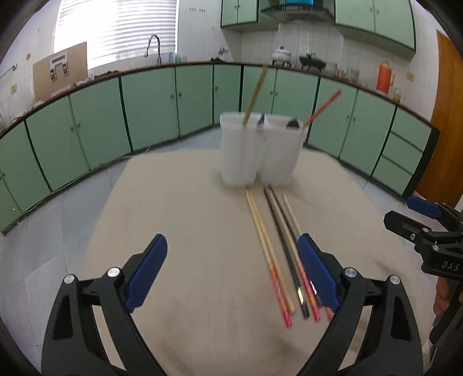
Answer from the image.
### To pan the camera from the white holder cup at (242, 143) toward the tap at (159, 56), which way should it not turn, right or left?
right

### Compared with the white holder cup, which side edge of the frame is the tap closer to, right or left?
left

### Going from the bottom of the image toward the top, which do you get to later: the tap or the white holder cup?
the tap

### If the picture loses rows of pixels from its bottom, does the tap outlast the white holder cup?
yes

